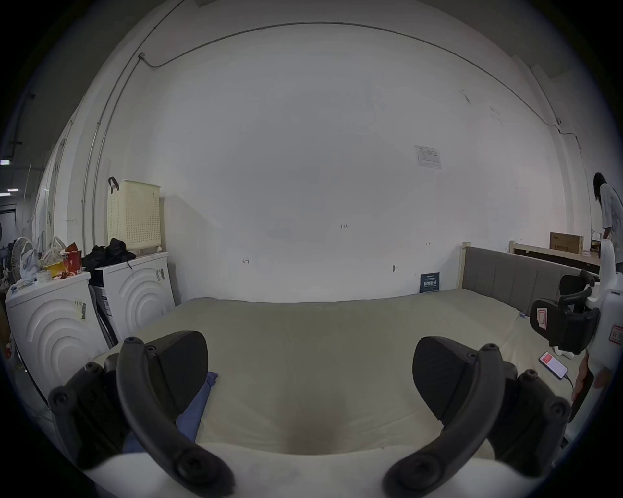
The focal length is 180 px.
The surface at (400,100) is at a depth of 99.9 cm.
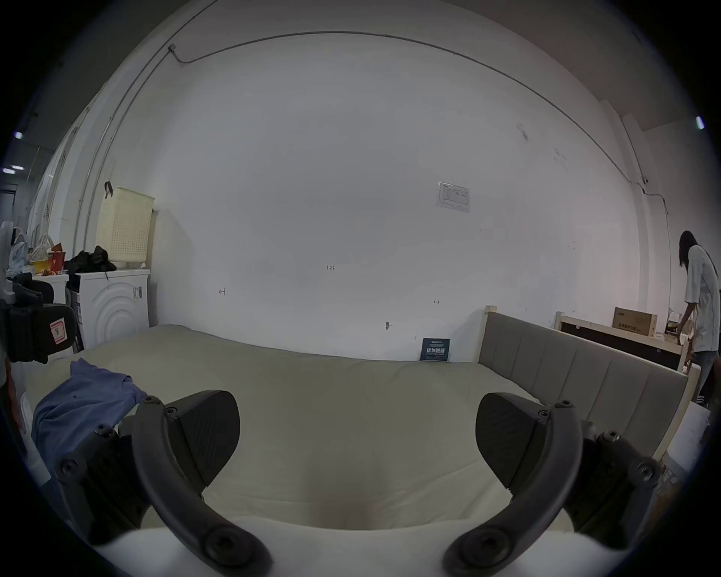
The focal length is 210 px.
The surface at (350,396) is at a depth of 70.7 cm.
